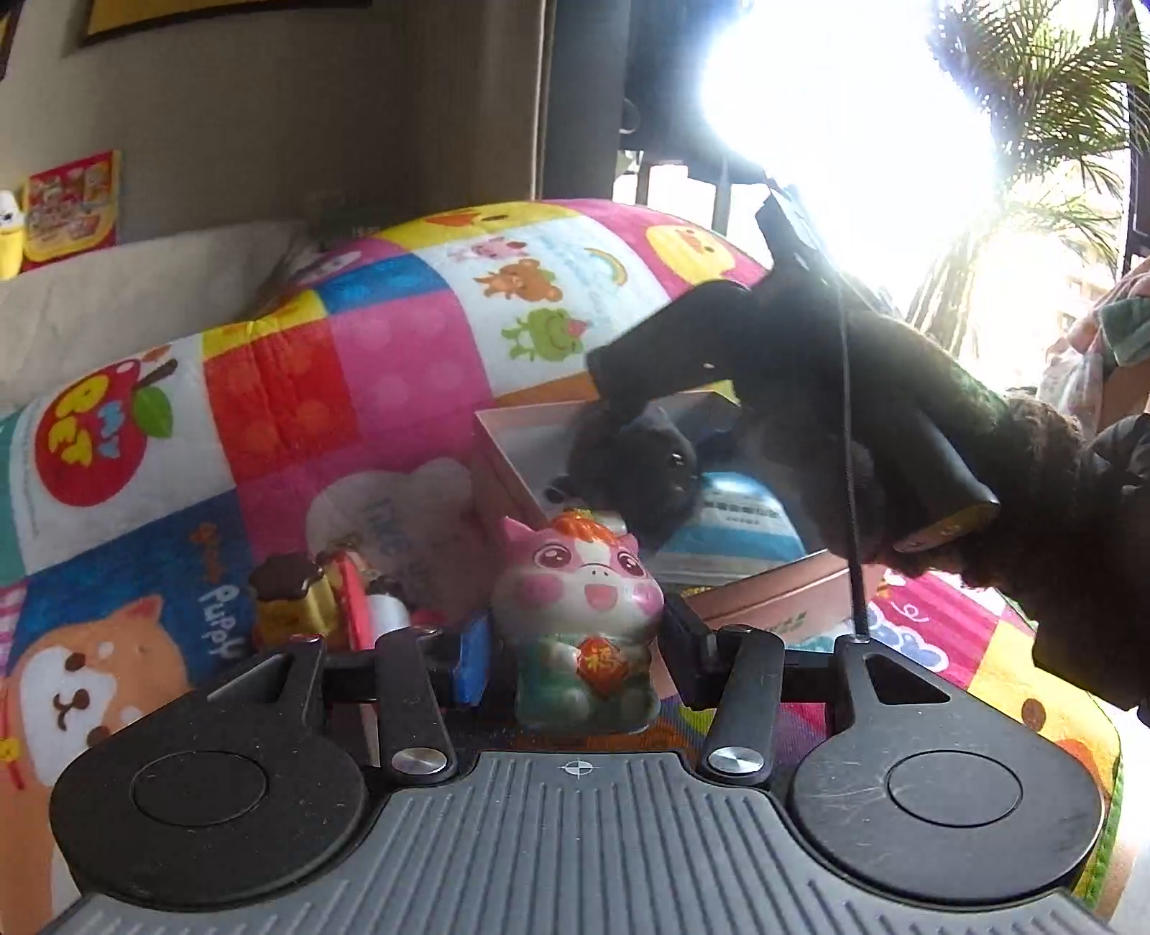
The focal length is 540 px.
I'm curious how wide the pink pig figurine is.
approximately 4 cm
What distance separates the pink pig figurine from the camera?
approximately 12 cm
